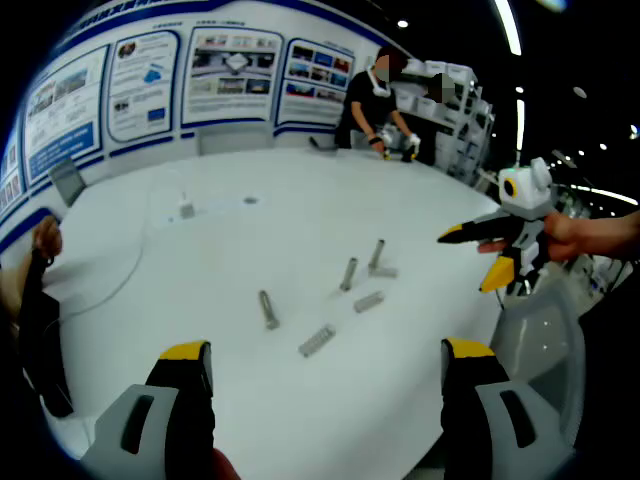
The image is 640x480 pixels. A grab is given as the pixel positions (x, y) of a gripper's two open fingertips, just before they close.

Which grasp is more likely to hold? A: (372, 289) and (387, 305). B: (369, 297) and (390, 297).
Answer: A

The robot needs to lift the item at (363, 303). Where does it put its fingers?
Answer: [[349, 310], [386, 294]]

